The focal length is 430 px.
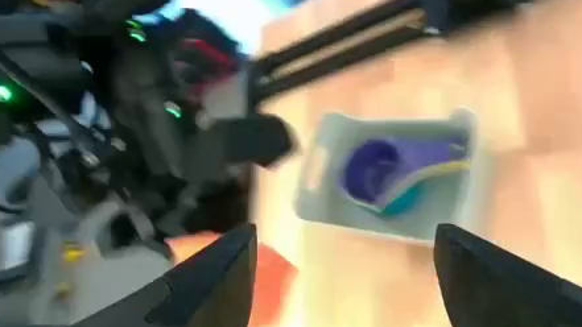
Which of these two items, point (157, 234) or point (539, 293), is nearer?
point (539, 293)

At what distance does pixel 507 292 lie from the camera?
0.238 ft

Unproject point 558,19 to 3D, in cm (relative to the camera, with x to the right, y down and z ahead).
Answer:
(29.3, -15.8, 45.4)

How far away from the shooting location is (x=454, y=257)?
0.092 m

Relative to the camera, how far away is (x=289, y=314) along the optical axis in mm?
534

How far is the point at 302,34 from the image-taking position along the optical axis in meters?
0.697

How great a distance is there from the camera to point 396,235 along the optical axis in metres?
0.483

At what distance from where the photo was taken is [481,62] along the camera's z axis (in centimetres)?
49.5

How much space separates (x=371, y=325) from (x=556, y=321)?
17.13 inches

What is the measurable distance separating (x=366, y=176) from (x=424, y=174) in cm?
6.6

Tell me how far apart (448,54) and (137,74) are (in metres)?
0.395

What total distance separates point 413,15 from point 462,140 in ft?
0.756

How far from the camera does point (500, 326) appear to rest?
2.95 inches

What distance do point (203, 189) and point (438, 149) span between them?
273 mm

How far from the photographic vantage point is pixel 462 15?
1.667 feet

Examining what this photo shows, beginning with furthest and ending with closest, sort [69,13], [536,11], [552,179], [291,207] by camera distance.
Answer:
[291,207]
[536,11]
[552,179]
[69,13]

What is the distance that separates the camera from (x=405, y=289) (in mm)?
455

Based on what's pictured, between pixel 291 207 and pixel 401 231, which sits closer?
pixel 401 231

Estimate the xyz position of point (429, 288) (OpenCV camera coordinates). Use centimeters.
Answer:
(14.5, 13.0, 43.9)

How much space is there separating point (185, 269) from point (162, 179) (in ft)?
0.630

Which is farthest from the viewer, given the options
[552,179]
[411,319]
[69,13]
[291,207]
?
[291,207]

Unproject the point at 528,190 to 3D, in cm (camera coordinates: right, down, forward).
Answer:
(23.5, 2.7, 41.3)

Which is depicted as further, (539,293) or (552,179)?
(552,179)
